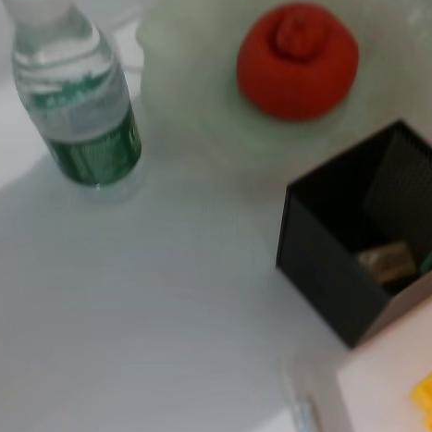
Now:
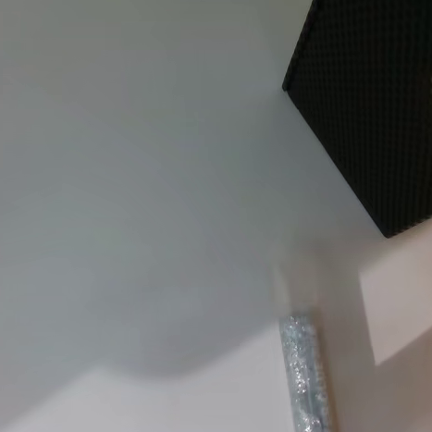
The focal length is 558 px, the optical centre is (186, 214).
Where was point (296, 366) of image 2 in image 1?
[301, 431]
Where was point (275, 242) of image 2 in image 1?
[283, 355]
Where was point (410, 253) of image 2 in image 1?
[366, 358]
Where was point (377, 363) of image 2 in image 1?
[352, 428]
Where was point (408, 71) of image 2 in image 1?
[331, 261]
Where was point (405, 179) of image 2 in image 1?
[347, 314]
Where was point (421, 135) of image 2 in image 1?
[345, 291]
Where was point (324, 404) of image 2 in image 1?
out of view
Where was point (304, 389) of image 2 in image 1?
out of view
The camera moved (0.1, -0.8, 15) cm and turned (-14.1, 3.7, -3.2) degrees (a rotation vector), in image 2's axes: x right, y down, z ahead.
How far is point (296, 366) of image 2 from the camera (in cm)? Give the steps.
In image 1: (301, 431)
Lens distortion: small
Without the rotation = (301, 431) rotated by (14.1, -3.7, 3.2) degrees = (250, 287)
Disparity in y = 287 - 366 = -79 px
Pixels from centre = 287 - 214 = 73 px
Depth = (focal length × move down - pixels from centre × move ahead) / disparity = (558 × (-0.8) - 73 × 15) / (-79) = (-446.4 - 1095) / (-79) = -1541.4 / (-79) = 19.5 cm
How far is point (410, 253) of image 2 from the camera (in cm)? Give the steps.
In image 1: (366, 358)
Lens distortion: small
Without the rotation = (366, 358) rotated by (14.1, -3.7, 3.2) degrees = (317, 225)
Disparity in x = 317 - 410 = -93 px
Pixels from centre = 317 - 186 = 131 px
Depth = (focal length × move right - pixels from centre × move ahead) / disparity = (558 × 0.1 - 131 × 15) / (-93) = (55.8 - 1965) / (-93) = -1909.2 / (-93) = 20.5 cm
